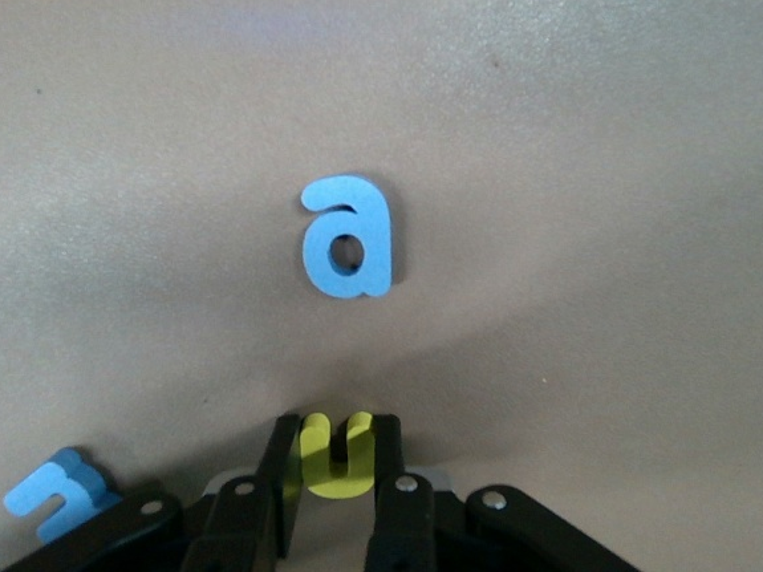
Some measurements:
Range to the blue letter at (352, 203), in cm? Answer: Maybe 13.6 cm.
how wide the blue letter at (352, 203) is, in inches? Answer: roughly 0.9 in
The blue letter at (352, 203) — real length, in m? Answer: 0.033 m end to end.
